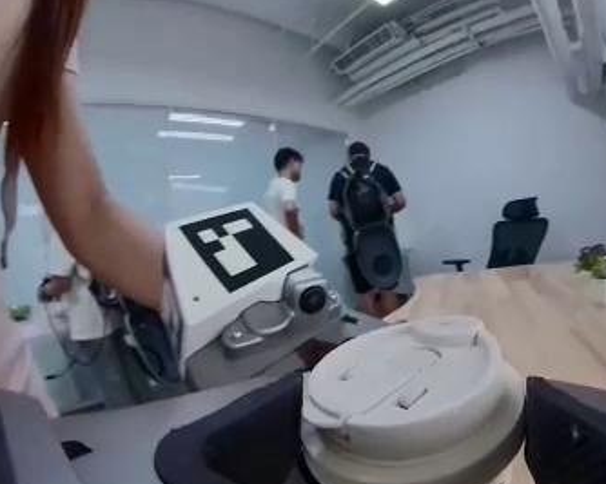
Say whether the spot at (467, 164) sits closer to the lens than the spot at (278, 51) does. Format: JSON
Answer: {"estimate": true}
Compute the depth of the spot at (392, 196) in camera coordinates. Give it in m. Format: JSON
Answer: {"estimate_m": 2.12}
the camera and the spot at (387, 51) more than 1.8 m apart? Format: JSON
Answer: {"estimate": true}
